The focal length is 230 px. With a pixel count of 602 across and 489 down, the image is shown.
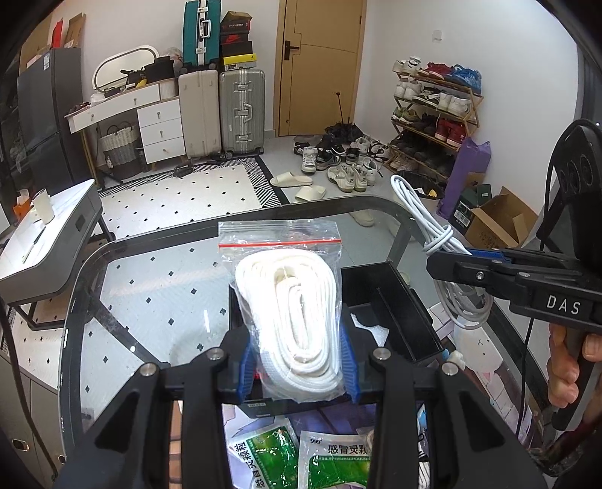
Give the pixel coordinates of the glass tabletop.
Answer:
(158,286)

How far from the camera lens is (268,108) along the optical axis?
1957mm

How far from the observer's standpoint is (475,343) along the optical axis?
0.23 m

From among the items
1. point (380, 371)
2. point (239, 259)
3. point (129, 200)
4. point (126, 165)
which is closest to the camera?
point (380, 371)

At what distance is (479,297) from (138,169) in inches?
83.93

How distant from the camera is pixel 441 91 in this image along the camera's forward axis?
1.04 metres

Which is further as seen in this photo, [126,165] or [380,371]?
[126,165]

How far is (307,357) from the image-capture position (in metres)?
0.09

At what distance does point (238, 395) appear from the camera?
64 millimetres

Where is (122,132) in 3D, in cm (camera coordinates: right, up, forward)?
(-136.5, 90.9, 121.2)

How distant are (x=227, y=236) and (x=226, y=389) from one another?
0.09m

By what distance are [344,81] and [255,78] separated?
3.726 ft

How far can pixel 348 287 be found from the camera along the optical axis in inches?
9.95

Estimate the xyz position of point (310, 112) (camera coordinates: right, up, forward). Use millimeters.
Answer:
(110, 1436, 2111)

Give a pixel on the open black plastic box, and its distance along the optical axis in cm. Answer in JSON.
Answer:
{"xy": [399, 320], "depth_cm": 22.8}

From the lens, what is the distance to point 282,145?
1.98 meters

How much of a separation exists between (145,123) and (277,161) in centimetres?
110.1

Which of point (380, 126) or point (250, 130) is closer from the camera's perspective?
point (250, 130)

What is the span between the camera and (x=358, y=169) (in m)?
1.39
